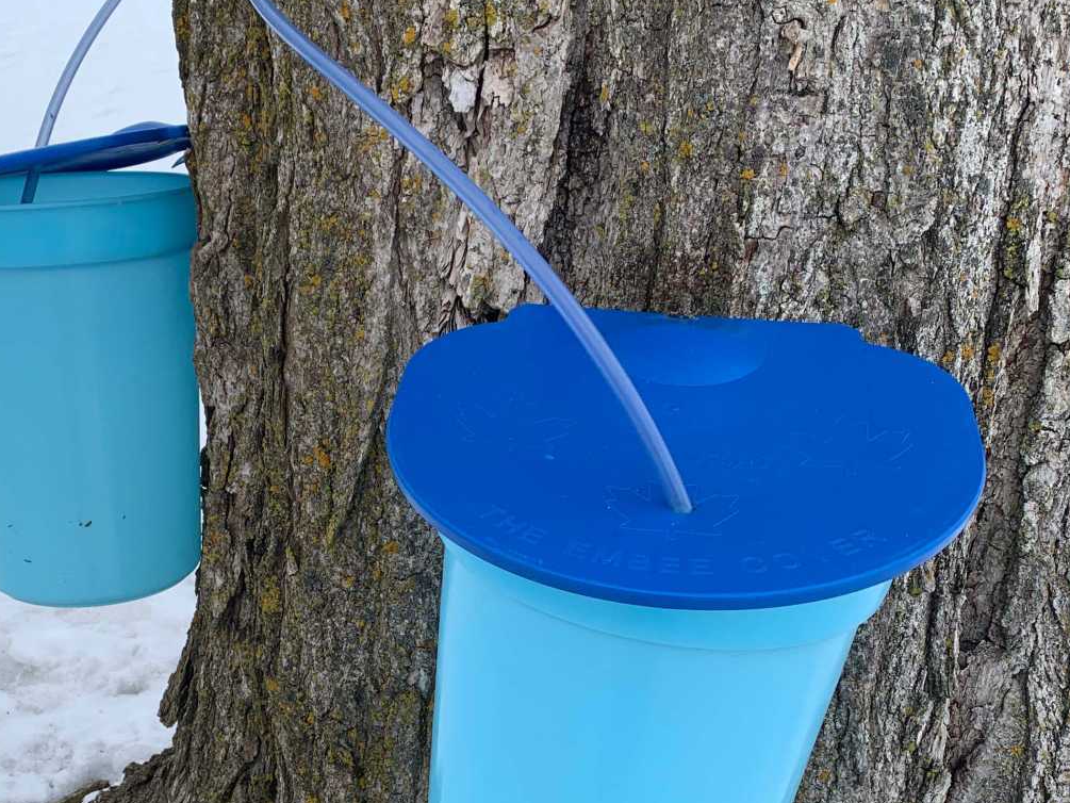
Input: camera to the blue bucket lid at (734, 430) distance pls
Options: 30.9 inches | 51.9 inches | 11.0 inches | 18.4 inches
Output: 30.9 inches
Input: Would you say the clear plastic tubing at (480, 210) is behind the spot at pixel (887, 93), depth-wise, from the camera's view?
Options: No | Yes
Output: No
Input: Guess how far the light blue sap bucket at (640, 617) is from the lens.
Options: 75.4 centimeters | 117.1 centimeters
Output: 75.4 centimeters
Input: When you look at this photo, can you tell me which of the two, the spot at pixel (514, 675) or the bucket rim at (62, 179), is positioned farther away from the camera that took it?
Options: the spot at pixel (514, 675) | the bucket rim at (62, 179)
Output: the bucket rim at (62, 179)
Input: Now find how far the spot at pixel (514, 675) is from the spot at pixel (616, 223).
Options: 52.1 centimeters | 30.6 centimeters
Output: 30.6 centimeters
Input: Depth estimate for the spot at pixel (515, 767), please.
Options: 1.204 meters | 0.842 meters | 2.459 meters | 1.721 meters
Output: 0.842 meters
